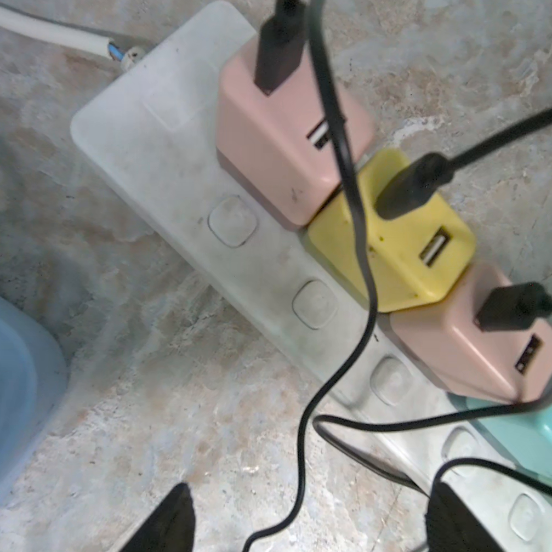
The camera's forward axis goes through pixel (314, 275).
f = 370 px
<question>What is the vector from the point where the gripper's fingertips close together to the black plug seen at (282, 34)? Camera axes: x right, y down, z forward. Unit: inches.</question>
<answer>(-0.3, -4.0, -0.5)</answer>
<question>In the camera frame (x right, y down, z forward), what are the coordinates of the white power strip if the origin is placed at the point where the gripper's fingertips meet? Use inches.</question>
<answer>(-2.3, -4.0, 1.4)</answer>
